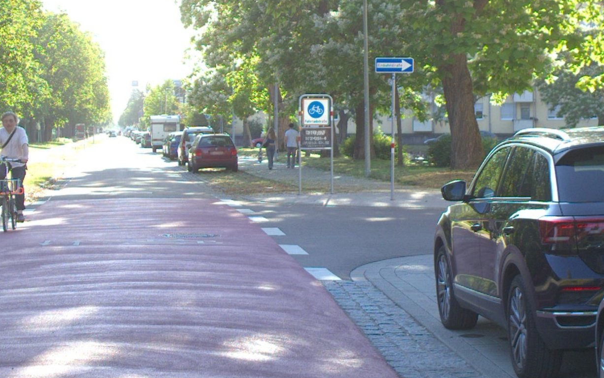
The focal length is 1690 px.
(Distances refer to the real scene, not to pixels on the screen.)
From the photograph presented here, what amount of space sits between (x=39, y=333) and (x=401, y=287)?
4.90 meters

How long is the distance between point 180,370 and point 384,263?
28.7ft

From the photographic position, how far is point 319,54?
6558cm

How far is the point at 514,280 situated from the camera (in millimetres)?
11016

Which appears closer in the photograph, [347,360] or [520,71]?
[347,360]

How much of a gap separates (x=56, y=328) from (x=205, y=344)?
4.87 ft

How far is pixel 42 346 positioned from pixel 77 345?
26cm

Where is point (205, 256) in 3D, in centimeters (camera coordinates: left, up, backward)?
(114, -79, -1989)

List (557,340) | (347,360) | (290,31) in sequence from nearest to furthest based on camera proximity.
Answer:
(557,340)
(347,360)
(290,31)

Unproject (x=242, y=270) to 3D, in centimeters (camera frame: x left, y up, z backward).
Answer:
(64, -87, -1815)

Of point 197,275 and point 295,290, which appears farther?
point 197,275

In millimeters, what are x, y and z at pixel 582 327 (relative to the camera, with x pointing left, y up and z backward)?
(-1634, -802, -9947)

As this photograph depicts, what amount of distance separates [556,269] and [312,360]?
2223mm

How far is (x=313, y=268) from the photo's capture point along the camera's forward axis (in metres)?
18.8

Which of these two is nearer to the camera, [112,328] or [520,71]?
[112,328]

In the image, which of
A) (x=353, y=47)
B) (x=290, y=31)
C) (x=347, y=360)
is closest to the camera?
(x=347, y=360)

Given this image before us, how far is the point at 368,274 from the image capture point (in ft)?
59.8

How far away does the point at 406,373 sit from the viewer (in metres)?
11.2

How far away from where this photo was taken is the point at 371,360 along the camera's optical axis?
11.8 m

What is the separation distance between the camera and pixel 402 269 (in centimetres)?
1869

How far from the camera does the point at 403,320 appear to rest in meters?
14.1

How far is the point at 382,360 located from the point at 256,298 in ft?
12.3

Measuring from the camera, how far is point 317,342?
12643 mm
